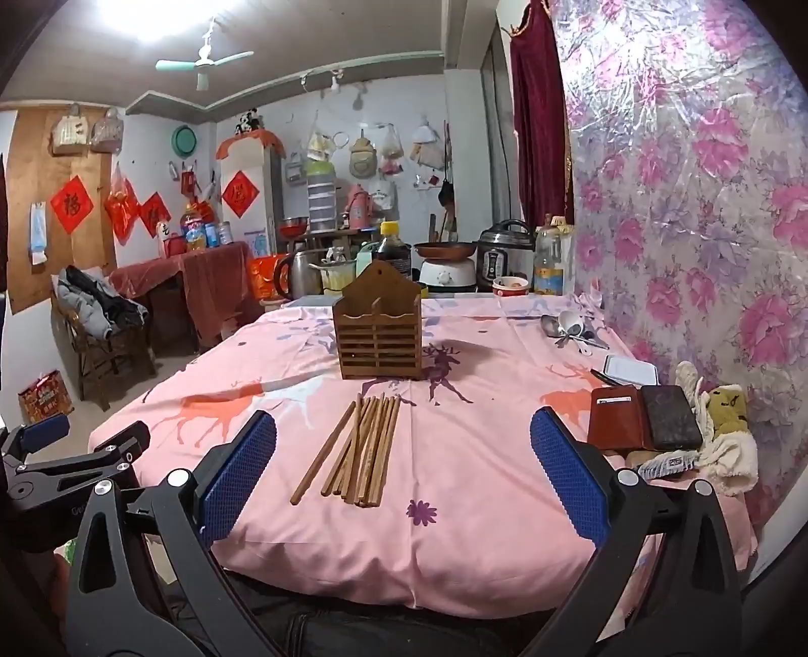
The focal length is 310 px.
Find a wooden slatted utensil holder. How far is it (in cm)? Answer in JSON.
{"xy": [377, 313], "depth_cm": 51.8}
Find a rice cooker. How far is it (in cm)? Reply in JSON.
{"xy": [503, 249], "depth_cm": 110.0}
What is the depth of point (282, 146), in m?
2.463
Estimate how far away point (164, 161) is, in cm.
201.4
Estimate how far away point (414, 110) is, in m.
2.301
